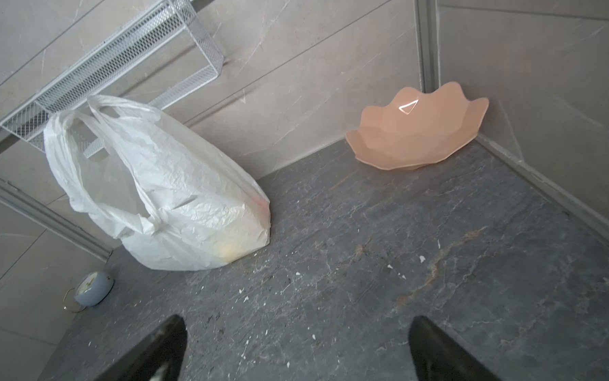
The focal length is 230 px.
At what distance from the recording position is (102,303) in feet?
2.066

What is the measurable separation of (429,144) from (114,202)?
60.8 cm

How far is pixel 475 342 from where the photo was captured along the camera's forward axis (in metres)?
0.264

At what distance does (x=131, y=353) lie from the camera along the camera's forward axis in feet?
0.216

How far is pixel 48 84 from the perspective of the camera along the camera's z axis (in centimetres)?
51.8

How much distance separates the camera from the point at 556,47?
31.6 centimetres

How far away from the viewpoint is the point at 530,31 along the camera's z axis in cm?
34.0

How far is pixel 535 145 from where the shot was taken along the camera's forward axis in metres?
0.395

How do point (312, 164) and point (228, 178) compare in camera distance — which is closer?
point (228, 178)

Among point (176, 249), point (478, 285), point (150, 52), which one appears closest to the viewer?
point (478, 285)

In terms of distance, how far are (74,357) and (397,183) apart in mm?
838

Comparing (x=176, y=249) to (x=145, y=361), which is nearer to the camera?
(x=145, y=361)

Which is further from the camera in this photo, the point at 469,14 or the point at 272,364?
the point at 469,14

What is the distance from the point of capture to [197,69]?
21.00 inches

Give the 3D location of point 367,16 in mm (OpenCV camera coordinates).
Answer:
(139, -359, 515)

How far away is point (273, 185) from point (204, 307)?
321 mm

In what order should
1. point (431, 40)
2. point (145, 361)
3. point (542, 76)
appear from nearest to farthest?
point (145, 361) → point (542, 76) → point (431, 40)

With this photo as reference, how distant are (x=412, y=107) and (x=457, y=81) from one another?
10.9 centimetres

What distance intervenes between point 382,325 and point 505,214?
23.4 cm

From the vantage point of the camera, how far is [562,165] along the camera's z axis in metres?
0.363

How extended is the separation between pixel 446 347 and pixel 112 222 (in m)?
0.502

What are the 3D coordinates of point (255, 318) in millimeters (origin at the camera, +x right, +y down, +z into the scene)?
(-87, 211, 399)

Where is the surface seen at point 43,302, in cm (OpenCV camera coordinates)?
(-77.7, 31.2, 65.6)
